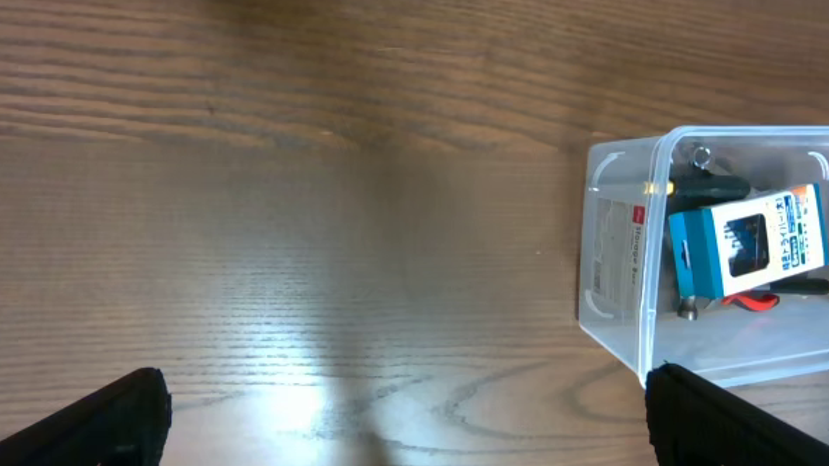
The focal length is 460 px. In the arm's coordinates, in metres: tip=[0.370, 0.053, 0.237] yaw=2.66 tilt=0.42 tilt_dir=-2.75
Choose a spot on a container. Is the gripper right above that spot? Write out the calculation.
Container: at (623, 256)
Going straight down, the gripper lands at: (330, 228)
Offset right in the image ≈ 0.204 m
Offset up in the image ≈ -0.020 m
Image right, in the arm's axes = (cos(yaw), sin(yaw)) = (cos(2.66), sin(2.66)) = (-0.886, 0.463)
Image up, in the arm's axes = (-sin(yaw), cos(yaw)) = (-0.463, -0.886)
Move = offset right * image right + offset up * image up = 0.204 * (-0.886, 0.463) + (-0.020) * (-0.463, -0.886) = (-0.171, 0.112) m
New position = tip + move = (0.370, 0.053) + (-0.171, 0.112) = (0.199, 0.165) m
Distance to move = sqrt((-0.171)^2 + 0.112^2) = 0.204 m
Lined up (within 0.02 m)? 0.204 >= 0.02, so no
